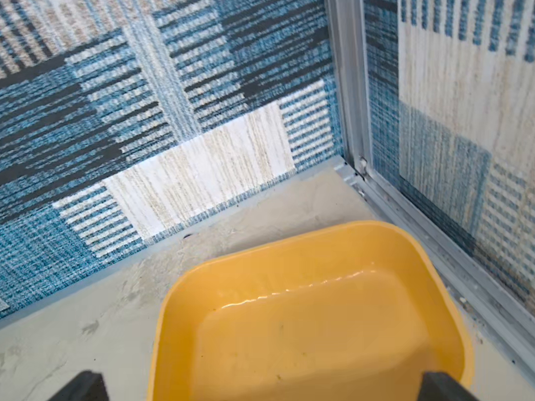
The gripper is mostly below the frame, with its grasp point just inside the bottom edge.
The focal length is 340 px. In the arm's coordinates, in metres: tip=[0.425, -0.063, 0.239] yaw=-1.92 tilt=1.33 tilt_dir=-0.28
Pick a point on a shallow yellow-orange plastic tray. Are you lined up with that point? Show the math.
Shallow yellow-orange plastic tray: pixel (305, 328)
Spot straight below the gripper: below the image
Offset right in the image ≈ -0.022 m
Offset up in the image ≈ 0.146 m
Image right, in the arm's axes = (cos(yaw), sin(yaw)) = (cos(-1.92), sin(-1.92)) = (-0.342, -0.940)
Image up, in the arm's axes = (-sin(yaw), cos(yaw)) = (0.940, -0.342)
Move = offset right × image right + offset up × image up = -0.022 × (-0.342, -0.940) + 0.146 × (0.940, -0.342) = (0.145, -0.029) m
Goal = tip + move = (0.425, -0.063) + (0.145, -0.029) = (0.570, -0.092) m
Length of the move = √(0.145² + (-0.029)²) = 0.148 m
Lined up (within 0.02 m)? 0.148 ≥ 0.02, so no
